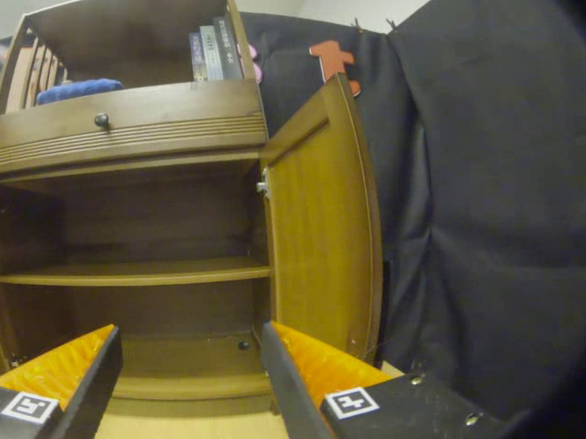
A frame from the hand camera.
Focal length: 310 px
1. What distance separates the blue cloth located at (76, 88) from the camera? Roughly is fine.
It's 41 cm away.
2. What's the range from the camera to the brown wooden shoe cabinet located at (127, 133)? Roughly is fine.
Depth: 43 cm.
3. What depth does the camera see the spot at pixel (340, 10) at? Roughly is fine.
I'd say 145 cm.
